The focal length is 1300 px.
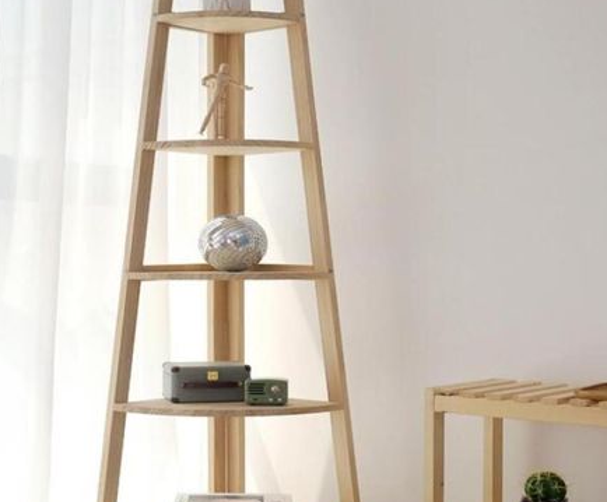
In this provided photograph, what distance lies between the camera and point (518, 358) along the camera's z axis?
3.13 meters

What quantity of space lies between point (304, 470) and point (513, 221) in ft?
3.07

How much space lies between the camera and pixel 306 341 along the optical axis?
3547mm

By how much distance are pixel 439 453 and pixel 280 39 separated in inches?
54.0

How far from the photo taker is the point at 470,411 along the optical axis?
272 cm

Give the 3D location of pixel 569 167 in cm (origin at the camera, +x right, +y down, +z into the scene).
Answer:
(62, -20, 306)

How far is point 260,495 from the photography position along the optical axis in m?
3.18

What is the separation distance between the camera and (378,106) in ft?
11.1

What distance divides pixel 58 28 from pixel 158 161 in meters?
0.48

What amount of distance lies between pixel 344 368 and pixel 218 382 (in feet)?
1.12

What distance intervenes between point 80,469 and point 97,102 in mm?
951

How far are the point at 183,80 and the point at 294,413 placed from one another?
3.55ft

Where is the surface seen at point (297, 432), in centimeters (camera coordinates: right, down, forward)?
(-2, 50, 357)

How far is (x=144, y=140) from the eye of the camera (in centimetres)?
314

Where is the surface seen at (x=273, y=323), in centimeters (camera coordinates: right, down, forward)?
(-8, 20, 361)

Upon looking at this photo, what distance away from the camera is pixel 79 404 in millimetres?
3317

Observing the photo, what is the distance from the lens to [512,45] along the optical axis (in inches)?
124

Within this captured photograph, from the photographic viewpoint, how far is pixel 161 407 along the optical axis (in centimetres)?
304
